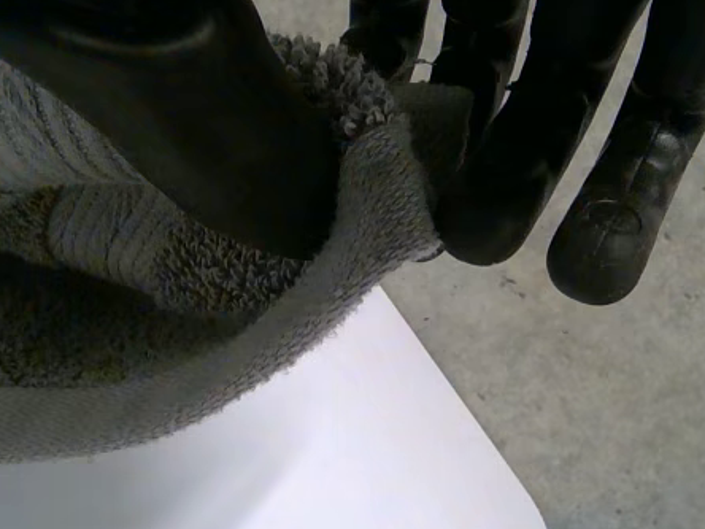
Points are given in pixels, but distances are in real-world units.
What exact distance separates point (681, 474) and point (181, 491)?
50.9cm

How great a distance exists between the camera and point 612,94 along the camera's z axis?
536 millimetres

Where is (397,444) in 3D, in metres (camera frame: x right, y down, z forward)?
(0.033, 0.131, 0.450)

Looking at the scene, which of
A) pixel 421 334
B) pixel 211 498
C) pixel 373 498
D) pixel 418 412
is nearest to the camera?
pixel 211 498

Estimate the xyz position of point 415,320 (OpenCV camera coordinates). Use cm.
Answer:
(6.4, 5.6, 62.9)

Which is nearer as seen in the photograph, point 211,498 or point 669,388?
point 211,498

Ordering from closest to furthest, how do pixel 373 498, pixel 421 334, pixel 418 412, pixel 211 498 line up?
pixel 211 498 → pixel 373 498 → pixel 418 412 → pixel 421 334

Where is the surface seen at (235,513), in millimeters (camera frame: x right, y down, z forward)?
(-54, 115, 285)

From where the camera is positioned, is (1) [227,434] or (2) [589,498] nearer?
(1) [227,434]

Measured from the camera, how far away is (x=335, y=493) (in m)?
0.352

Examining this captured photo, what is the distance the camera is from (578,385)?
590 millimetres

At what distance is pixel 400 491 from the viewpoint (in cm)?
41.0

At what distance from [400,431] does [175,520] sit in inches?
9.31

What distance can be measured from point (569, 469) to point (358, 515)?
0.337 m

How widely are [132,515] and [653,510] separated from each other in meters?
0.537

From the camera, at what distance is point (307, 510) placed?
325 millimetres

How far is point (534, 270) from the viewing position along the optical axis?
1.918ft

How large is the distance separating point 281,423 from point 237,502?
70 millimetres

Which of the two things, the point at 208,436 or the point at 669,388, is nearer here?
the point at 208,436

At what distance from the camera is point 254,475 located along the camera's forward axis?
1.019 ft

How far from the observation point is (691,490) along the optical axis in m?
0.573

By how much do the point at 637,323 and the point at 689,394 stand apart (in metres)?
0.085

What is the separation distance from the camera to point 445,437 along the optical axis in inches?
20.81
